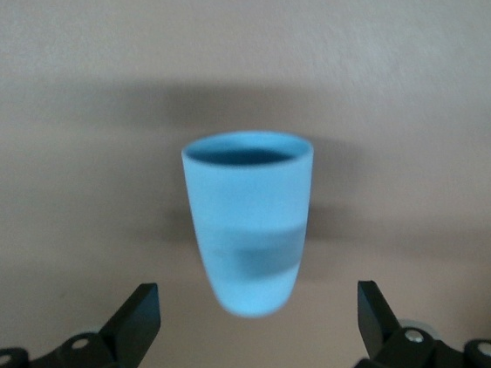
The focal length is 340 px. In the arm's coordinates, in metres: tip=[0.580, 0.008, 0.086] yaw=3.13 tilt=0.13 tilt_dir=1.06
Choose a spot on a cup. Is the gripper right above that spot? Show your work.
Cup: at (249, 220)
Where the gripper would land: (265, 255)
Offset right in the picture ≈ -0.007 m
Offset up in the picture ≈ 0.024 m
Picture right, in the arm's axes = (cos(yaw), sin(yaw)) = (cos(3.13), sin(3.13)) = (-1.000, 0.012)
Picture up, in the arm's axes = (-sin(yaw), cos(yaw)) = (-0.012, -1.000)
Move = offset right × picture right + offset up × picture up = -0.007 × (-1.000, 0.012) + 0.024 × (-0.012, -1.000) = (0.007, -0.024) m
Target = tip + move = (0.580, 0.008) + (0.007, -0.024) = (0.587, -0.016) m
Distance to move = √(0.007² + (-0.024)²) = 0.025 m
Lined up (within 0.02 m)? 0.025 ≥ 0.02, so no
